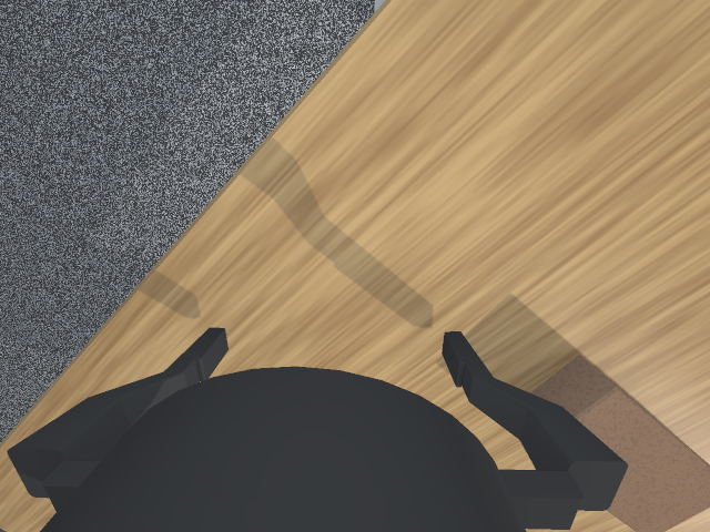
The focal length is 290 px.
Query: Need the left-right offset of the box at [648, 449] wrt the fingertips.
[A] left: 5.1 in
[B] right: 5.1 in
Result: B
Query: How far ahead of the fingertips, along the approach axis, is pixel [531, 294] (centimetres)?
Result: 0.7 cm
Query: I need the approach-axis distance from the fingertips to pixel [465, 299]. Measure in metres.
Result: 0.007 m
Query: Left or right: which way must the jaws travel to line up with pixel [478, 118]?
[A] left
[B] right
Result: B
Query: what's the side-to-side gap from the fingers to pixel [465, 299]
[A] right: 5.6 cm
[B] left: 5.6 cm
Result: A
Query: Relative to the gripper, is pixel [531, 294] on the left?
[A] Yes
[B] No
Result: B
